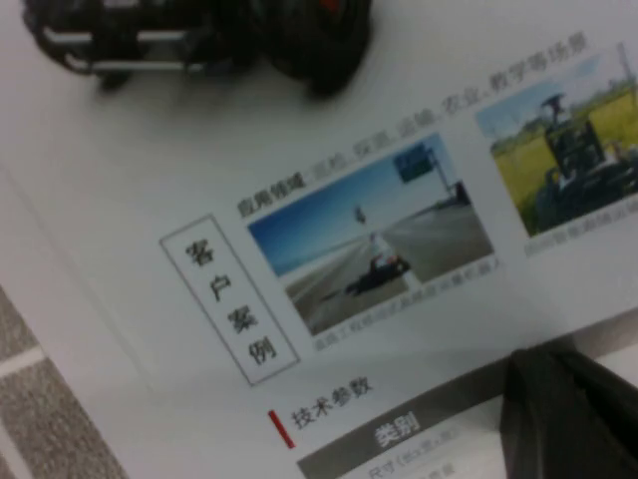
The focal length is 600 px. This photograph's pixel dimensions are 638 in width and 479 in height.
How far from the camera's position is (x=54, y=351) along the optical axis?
106mm

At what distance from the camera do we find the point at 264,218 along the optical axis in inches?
3.99

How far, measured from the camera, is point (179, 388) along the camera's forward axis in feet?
0.35

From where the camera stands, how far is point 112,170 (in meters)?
0.10

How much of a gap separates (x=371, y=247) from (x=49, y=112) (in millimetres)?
57

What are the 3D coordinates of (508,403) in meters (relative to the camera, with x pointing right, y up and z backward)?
(0.035, -0.028, -0.110)

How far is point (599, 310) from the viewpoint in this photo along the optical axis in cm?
10.6

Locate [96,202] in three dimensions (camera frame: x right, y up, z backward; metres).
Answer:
(-0.037, 0.008, -0.101)

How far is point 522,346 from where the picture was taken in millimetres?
108

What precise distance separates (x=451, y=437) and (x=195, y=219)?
61 mm

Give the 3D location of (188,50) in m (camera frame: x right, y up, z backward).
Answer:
(-0.020, 0.031, -0.095)

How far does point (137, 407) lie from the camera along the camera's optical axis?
109 mm

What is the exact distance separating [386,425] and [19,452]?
66 mm

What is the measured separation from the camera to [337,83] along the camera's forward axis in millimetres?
96

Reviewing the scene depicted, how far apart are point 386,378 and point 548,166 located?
4.6 centimetres

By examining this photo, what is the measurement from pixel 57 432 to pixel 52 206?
0.04m

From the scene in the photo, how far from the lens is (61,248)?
10.3 cm

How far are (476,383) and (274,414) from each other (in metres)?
0.04
